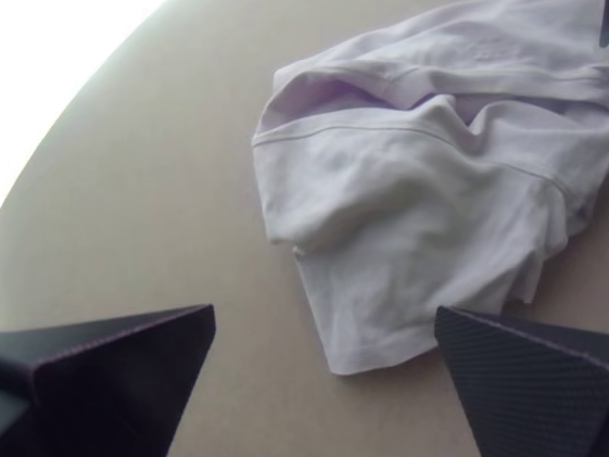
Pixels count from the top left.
How much farther than the spot at (588,438) is the shirt at (414,204) from the camera?
A. 3.4 inches B. 12.5 inches C. 6.6 inches

C. 6.6 inches

Which object lies further away from the lens, the spot at (601,33) or the spot at (142,329)?
A. the spot at (142,329) B. the spot at (601,33)

B. the spot at (601,33)

Need depth of the spot at (151,220) from the camera.
A. 7.8 inches B. 19.9 inches C. 12.5 inches

C. 12.5 inches

What is the depth value of the spot at (68,271)?
A. 59.6 inches B. 127.5 inches C. 27.9 inches D. 13.0 inches

D. 13.0 inches

Let me know the depth of the spot at (459,180).
A. 8.0 inches B. 5.1 inches

A. 8.0 inches

